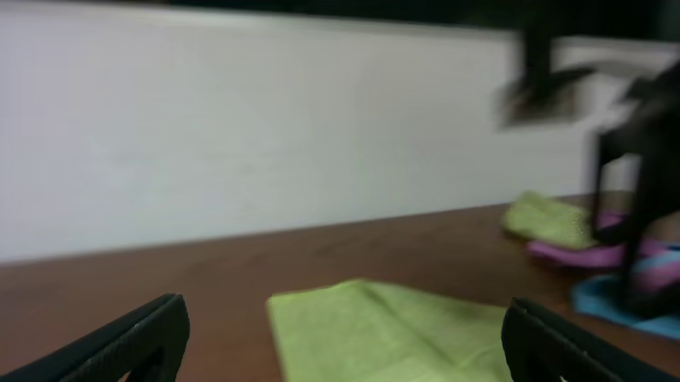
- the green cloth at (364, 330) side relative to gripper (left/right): Right
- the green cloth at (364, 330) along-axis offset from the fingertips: 0.223 m
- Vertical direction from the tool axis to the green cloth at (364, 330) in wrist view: Down
